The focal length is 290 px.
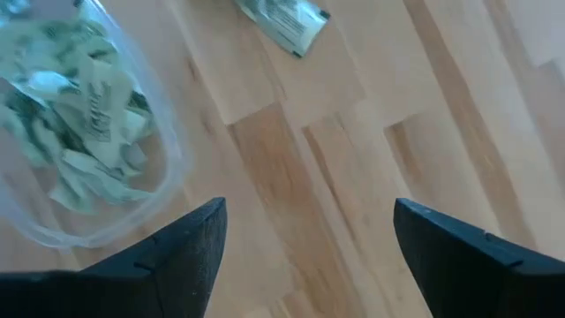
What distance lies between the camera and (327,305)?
0.629 feet

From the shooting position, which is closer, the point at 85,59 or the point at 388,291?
the point at 85,59

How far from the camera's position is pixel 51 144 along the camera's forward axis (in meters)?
0.166

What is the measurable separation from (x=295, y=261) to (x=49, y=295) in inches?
6.55

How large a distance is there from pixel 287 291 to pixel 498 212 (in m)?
0.148

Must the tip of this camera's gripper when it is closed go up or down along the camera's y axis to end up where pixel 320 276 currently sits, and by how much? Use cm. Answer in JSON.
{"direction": "down", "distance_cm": 5.9}

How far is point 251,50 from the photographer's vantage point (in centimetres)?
18.2

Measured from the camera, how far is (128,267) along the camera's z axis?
0.191 ft

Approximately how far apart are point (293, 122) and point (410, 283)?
132mm

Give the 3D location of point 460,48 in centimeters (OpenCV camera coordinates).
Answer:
(10.8, -7.0, 17.8)

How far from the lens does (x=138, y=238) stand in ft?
0.630

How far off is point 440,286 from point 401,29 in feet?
0.510

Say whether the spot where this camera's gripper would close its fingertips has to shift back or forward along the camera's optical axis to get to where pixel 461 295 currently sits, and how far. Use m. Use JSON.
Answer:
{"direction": "back", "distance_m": 0.037}

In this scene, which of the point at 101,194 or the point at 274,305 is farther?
the point at 274,305

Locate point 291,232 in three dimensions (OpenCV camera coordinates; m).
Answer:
(0.003, 0.048, 0.189)

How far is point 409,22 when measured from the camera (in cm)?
17.8

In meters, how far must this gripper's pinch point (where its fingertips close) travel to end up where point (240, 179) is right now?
0.089

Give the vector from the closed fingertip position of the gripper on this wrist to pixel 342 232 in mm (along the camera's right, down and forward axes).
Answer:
(25, 29, 79)

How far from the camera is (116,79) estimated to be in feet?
0.559

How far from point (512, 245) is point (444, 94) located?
0.441 feet

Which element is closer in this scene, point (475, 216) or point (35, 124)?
point (35, 124)

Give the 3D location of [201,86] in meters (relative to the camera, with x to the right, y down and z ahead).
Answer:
(-0.055, -0.047, 0.184)

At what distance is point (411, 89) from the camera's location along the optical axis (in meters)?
0.181

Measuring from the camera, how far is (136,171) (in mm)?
183

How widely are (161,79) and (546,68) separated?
0.243 meters
